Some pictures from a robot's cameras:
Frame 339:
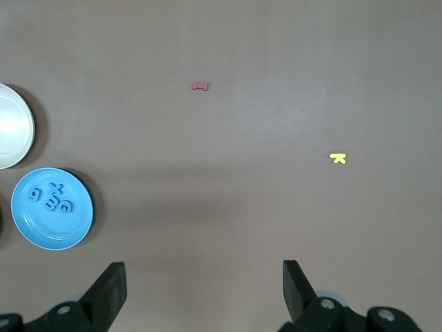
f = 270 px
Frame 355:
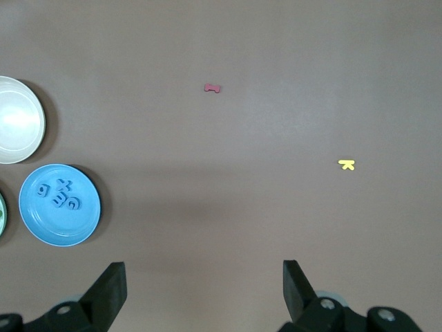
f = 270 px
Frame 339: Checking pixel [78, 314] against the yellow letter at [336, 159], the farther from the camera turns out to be the yellow letter at [336, 159].
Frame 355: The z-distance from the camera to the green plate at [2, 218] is 0.642 meters.
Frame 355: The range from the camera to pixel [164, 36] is 0.580 meters.
